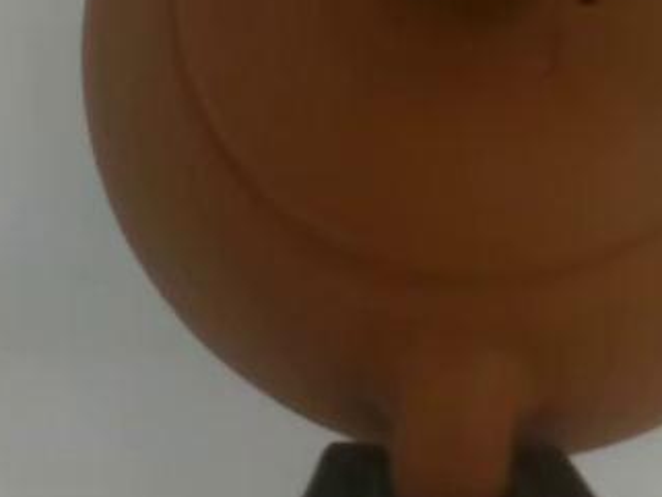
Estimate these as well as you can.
[request] Say the depth of the surface at (73, 469).
[reply] around 23.2 centimeters
[request] If you measured straight from the surface at (161, 308) to the surface at (46, 166) with a ruler, what would you get?
[reply] around 3.2 centimeters
[request] dist the surface at (44, 483) to the surface at (13, 269)?
[reply] around 3.9 centimeters
[request] Give me the range from the camera to the surface at (44, 483).
[reply] around 23.3 centimeters
[request] Give me the range from the camera to the surface at (161, 308).
[reply] around 22.3 centimeters
